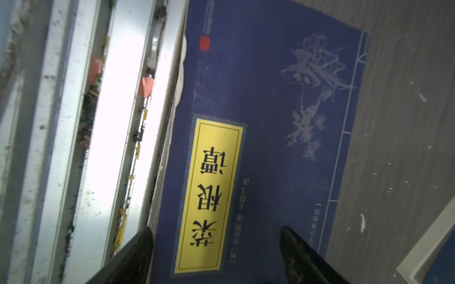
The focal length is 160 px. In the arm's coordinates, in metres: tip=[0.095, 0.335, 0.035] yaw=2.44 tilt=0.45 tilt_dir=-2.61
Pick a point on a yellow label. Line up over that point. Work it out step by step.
Yellow label: at (217, 141)
Where the gripper would land: (216, 221)
Gap right in the picture ≈ -0.001 m
Gap up in the picture ≈ 0.052 m
Picture right, in the arm's axes = (cos(yaw), sin(yaw)) = (cos(2.44), sin(2.44)) = (-0.764, 0.645)
Picture up, in the arm's axes = (-sin(yaw), cos(yaw)) = (-0.645, -0.764)
Move = gap right × picture right + gap up × picture up = -0.001 × (-0.764, 0.645) + 0.052 × (-0.645, -0.764) = (-0.033, -0.040) m
Goal = tip + move = (0.095, 0.335) + (-0.033, -0.040) = (0.062, 0.295) m
Distance to move = √((-0.033)² + (-0.040)²) = 0.052 m
Already lined up (within 0.02 m)? 0.052 ≥ 0.02, so no
